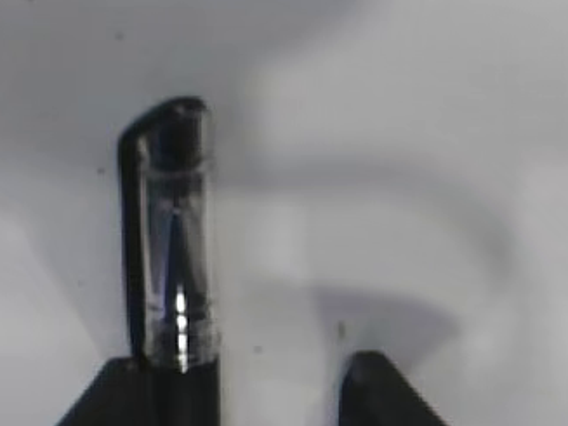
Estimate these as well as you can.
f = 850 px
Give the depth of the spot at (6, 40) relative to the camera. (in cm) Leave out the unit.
10.8
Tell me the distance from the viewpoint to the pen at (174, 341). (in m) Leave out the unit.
0.110
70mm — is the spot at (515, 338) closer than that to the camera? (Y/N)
N
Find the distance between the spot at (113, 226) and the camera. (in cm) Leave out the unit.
11.5
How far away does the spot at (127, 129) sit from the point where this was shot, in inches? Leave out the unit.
4.2
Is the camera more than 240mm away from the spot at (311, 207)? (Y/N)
N
